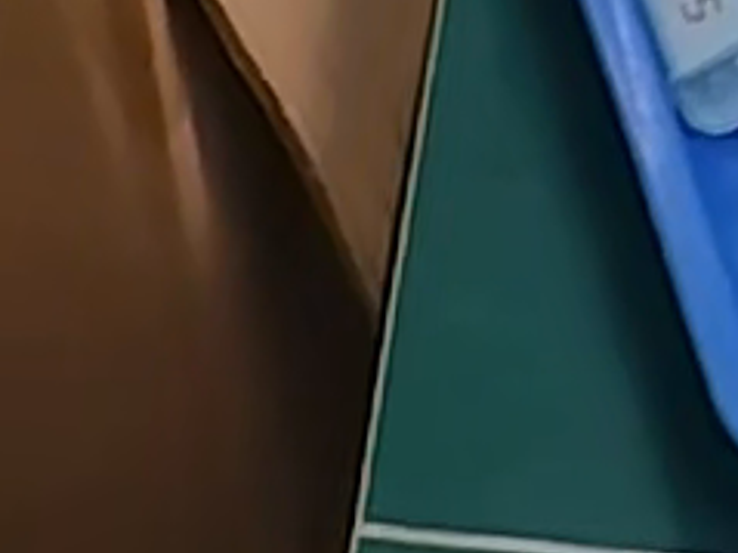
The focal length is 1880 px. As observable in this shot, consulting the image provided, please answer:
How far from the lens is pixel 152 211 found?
1.432 feet

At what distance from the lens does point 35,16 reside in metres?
0.383

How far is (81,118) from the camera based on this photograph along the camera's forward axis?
0.411 meters

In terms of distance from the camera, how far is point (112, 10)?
1.249ft

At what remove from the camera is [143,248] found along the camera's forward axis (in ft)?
1.484

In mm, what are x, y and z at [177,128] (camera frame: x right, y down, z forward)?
(-42, -33, 415)

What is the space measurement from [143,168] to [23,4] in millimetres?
55

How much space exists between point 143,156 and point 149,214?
0.076ft

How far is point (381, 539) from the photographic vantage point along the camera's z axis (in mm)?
417

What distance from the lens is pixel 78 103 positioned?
1.332ft

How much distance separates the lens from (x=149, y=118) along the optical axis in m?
0.409

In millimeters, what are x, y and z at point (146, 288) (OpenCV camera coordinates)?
(-55, 3, 471)

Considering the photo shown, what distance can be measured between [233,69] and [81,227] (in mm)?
57

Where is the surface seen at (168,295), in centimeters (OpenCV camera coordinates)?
(-5.0, 0.5, 47.5)

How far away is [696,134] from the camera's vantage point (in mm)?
495
